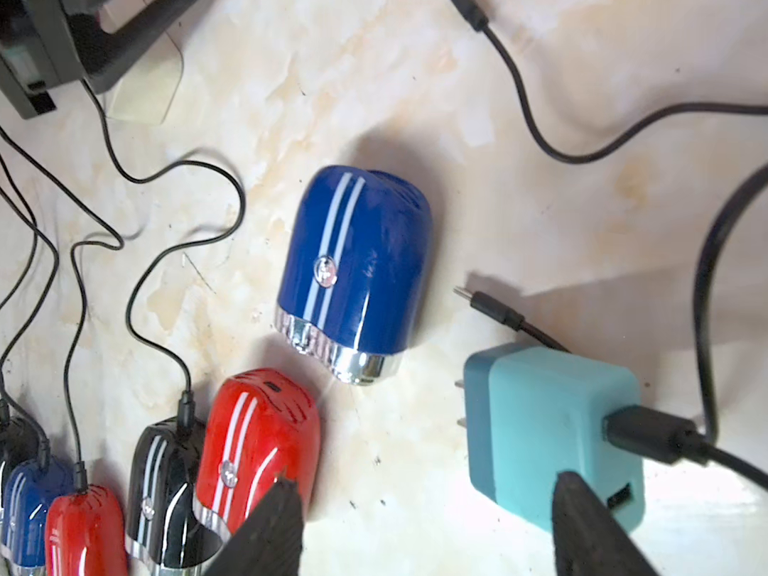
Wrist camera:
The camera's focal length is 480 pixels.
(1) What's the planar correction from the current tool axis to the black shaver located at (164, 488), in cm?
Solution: The in-plane displacement from the gripper axis to the black shaver located at (164, 488) amounts to 13.0 cm to the left and 12.2 cm down.
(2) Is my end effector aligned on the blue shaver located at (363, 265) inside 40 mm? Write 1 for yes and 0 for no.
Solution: 1
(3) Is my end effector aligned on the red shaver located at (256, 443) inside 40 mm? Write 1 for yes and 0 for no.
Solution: 0
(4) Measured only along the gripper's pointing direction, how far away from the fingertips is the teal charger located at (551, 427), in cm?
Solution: The teal charger located at (551, 427) lies ahead of the gripper tips, along the gripper axis, by 3.2 cm.
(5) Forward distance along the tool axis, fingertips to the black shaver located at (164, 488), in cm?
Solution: For the fingertips to be even with the black shaver located at (164, 488), the arm must advance 9.5 cm.
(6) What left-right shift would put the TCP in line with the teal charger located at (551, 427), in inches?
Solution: The left-right offset of the teal charger located at (551, 427) with respect to the end effector is 1.3 in to the right.
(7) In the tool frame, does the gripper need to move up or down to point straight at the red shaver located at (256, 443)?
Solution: In gripper coordinates, pointing straight at the red shaver located at (256, 443) requires the gripper to move down.
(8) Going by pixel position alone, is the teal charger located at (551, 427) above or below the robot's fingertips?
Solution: In the picture, the teal charger located at (551, 427) is above the robot's fingertips.
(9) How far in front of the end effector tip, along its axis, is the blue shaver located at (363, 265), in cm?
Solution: The forward distance from the fingertips along the approach axis to the blue shaver located at (363, 265) is 7.9 cm.
